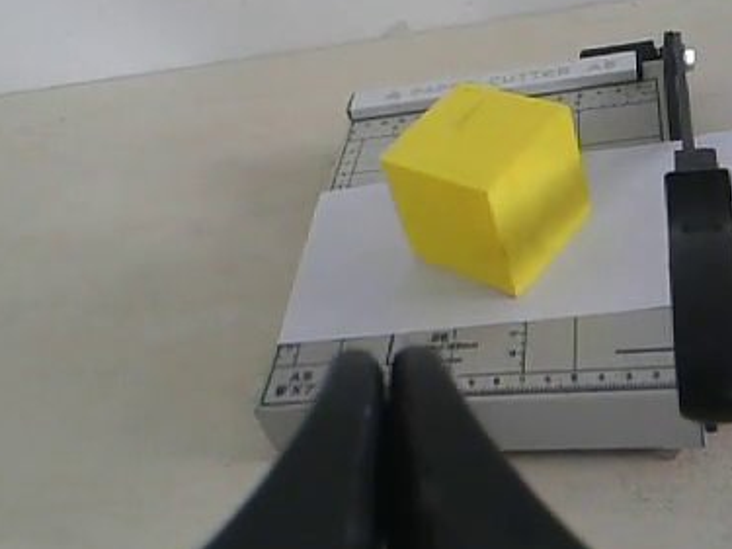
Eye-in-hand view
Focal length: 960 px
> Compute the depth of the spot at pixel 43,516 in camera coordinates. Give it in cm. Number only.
46.6
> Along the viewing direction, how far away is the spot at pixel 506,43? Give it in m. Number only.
0.630
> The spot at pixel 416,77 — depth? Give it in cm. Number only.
63.8
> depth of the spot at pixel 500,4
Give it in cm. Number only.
64.8
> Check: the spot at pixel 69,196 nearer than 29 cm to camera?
no
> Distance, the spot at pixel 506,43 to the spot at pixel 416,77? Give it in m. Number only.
0.064
